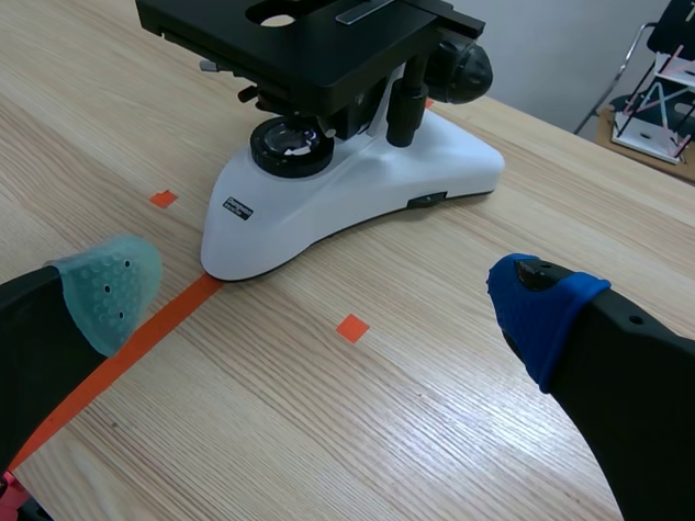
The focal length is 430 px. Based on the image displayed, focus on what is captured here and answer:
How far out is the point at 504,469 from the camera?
0.281 m

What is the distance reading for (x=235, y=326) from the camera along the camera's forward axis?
0.326m

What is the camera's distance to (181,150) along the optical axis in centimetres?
43.9

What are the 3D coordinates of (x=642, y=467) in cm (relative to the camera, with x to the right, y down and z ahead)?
(5.0, 3.5, 7.1)

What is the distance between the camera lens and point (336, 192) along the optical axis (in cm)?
33.5

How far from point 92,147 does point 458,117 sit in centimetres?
40.7

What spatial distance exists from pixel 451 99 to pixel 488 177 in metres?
0.104

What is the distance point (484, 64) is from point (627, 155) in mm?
872

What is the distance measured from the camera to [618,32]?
114.8 centimetres

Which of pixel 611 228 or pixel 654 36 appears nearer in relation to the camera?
pixel 611 228

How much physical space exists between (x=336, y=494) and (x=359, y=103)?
0.852ft

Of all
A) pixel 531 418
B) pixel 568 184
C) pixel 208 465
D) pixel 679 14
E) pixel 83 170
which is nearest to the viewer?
pixel 208 465

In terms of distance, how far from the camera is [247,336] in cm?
32.2

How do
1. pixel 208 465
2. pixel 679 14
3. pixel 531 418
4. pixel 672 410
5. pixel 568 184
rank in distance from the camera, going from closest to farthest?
pixel 672 410
pixel 208 465
pixel 531 418
pixel 568 184
pixel 679 14

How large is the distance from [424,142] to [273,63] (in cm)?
20.7

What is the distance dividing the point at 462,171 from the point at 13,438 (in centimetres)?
37.6

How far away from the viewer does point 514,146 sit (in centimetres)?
49.8

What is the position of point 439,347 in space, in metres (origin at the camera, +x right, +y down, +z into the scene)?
(0.071, 0.067, 0.331)

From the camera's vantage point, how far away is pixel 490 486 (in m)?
0.274

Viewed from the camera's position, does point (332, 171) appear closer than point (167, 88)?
Yes

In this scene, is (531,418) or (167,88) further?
(167,88)

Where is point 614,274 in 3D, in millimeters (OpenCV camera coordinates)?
(249, 13, 392)

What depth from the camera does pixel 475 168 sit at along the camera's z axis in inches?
15.79
